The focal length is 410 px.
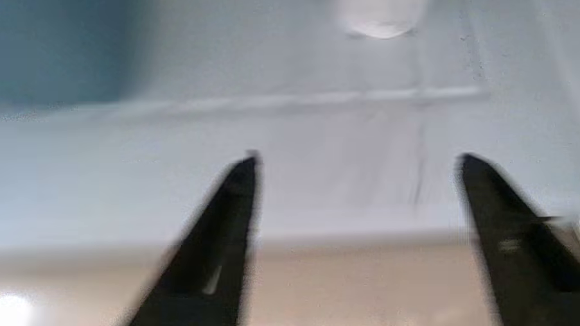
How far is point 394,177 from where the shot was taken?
0.195m

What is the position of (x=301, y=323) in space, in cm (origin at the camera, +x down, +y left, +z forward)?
(8.5, -0.6, 21.8)

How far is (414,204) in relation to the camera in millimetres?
189

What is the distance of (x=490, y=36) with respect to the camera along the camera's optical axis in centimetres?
21.9

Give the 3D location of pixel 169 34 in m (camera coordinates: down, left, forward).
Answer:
(-0.070, 0.065, 0.240)

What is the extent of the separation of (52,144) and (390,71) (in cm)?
17.5

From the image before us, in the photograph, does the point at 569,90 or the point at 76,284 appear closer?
the point at 569,90

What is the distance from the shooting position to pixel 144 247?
206 mm

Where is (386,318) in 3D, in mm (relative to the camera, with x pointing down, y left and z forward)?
(82, -51, 214)

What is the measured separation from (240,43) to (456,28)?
0.383 ft

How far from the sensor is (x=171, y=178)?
207 millimetres

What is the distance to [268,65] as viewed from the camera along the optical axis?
0.742ft

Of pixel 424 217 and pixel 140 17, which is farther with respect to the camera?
pixel 140 17

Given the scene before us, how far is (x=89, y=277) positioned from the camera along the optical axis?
242 mm

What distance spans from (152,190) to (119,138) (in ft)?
0.111

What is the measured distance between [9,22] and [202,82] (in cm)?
8.3

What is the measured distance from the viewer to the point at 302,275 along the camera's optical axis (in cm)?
22.9

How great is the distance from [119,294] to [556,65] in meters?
0.262

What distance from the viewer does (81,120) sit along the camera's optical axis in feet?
0.734

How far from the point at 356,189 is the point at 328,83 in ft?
0.196
